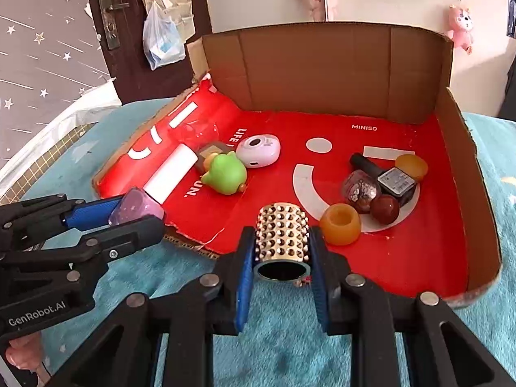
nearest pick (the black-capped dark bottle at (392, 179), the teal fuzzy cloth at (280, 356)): the teal fuzzy cloth
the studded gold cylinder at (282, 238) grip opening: 2 cm
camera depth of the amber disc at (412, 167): 23 cm
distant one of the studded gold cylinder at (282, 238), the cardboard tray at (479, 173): the cardboard tray
